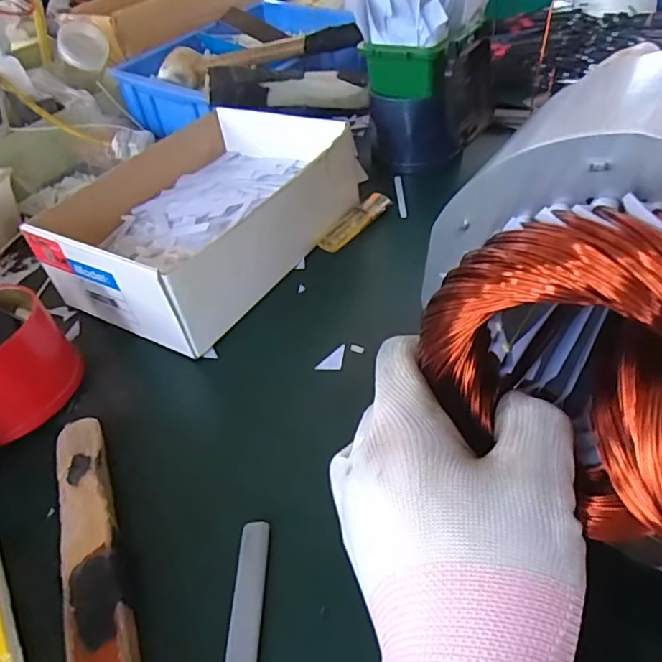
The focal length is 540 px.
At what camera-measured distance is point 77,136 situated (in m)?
0.645

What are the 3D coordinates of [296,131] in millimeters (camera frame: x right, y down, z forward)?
(-33, -191, 518)

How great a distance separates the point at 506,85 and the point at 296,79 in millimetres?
279

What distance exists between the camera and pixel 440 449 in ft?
0.595

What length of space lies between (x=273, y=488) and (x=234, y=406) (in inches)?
2.79

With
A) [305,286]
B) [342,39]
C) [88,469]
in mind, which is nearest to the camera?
[88,469]

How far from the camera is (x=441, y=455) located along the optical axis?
7.07 inches

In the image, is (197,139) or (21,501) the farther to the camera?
(197,139)

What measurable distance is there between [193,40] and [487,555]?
0.766 m

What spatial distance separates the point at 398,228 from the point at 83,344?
29.2 cm

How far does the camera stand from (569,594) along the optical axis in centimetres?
15.9

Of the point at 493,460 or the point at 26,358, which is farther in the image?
the point at 26,358

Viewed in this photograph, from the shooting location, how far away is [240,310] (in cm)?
42.7

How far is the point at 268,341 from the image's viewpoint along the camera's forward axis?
40.6 centimetres

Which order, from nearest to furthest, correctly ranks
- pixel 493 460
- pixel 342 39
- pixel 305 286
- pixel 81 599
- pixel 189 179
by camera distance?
pixel 493 460 < pixel 81 599 < pixel 305 286 < pixel 189 179 < pixel 342 39

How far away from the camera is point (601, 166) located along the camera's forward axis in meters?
0.157

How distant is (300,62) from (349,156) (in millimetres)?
230

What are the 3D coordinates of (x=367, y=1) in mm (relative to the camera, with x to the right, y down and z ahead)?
(33, -297, 487)

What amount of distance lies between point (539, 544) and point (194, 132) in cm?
52.4

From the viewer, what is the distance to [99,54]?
680mm

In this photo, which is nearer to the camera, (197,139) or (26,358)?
(26,358)

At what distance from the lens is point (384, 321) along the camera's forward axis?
16.09 inches

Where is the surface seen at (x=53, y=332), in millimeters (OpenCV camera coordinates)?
(-200, 1, 388)
